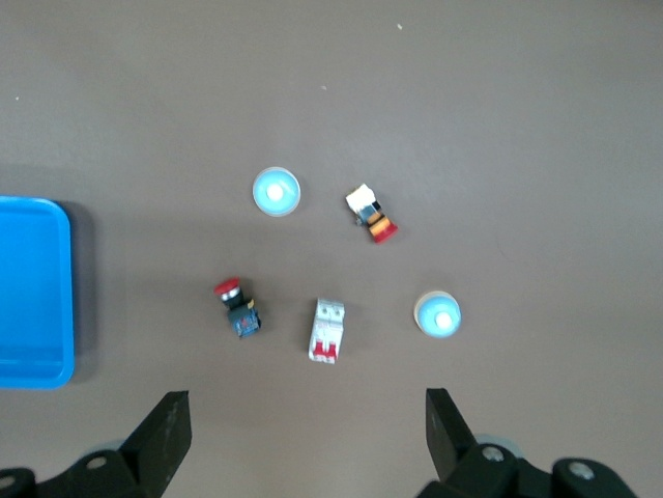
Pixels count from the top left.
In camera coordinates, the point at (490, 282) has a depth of 58 cm.
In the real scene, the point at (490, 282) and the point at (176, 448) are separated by 52 cm, point to point.
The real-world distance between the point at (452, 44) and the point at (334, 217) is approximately 28 cm.
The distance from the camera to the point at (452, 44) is 53 cm.
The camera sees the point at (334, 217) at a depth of 56 cm.
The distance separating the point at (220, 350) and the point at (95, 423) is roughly 22 cm.
